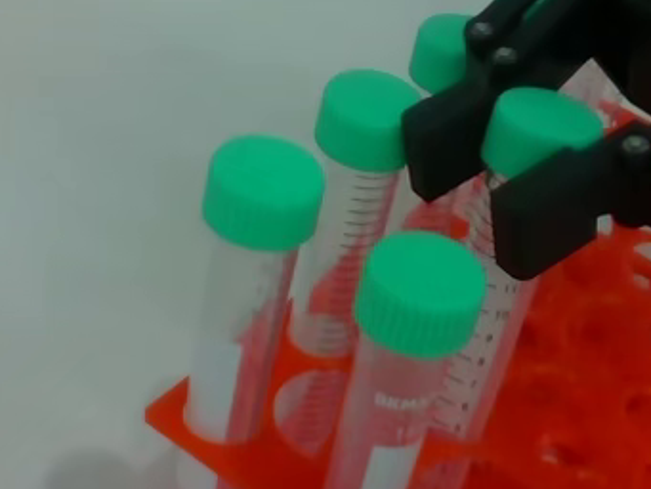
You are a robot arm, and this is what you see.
Q1. Find a test tube and give the pixel. Don't guess: give "skip" if it isn't shown.
A1. (x=539, y=132)

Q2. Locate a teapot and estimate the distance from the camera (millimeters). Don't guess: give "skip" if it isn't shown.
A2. skip

